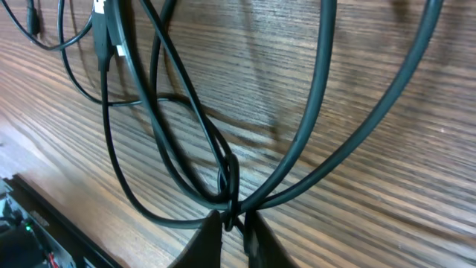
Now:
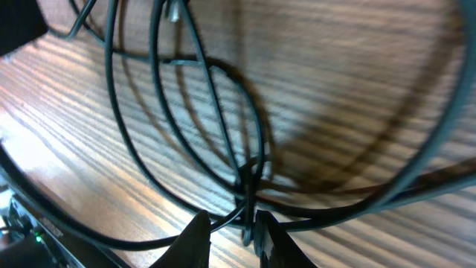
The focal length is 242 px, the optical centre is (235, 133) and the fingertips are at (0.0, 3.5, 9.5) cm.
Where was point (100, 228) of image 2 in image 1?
[84, 221]
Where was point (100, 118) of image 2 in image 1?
[78, 124]
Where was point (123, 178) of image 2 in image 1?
[99, 174]
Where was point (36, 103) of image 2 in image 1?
[31, 113]
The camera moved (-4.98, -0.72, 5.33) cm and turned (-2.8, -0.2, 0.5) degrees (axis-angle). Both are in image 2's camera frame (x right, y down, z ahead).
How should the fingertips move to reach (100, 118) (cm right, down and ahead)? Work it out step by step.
Same point in image 1: (78, 124)
Lens distortion: small
With the camera's turn undone = (78, 124) rotated by (2.8, 0.2, -0.5) degrees = (79, 114)
Disparity in x = 79 - 100 = -21 px
Pixels from centre = 79 - 235 = -156 px
Depth = (focal length * move right - pixels from centre * move ahead) / disparity = (242 * (-4.98) - (-156) * 5.33) / (-21) = (-1205.16 - (-831.48)) / (-21) = -373.68 / (-21) = 17.8 cm
Right of the camera: about -10.1 cm
Down from the camera: about -1.1 cm
Offset = (right, down, depth) - fingertips = (-10.1, -1.1, 17.8) - (0.0, 3.5, 9.5) = (-10.1, -4.6, 8.3) cm
Between the fingers? no
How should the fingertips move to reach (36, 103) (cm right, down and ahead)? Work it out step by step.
Same point in image 1: (31, 113)
Lens distortion: small
With the camera's turn undone = (31, 113) rotated by (2.8, 0.2, -0.5) degrees = (31, 103)
Disparity in x = 31 - 36 = -5 px, too small to triangulate
Estimated depth: about 23.0 cm
Right of the camera: about -19.2 cm
Down from the camera: about -2.9 cm
Offset = (right, down, depth) - fingertips = (-19.2, -2.9, 23.0) - (0.0, 3.5, 9.5) = (-19.2, -6.4, 13.5) cm
Between the fingers? no
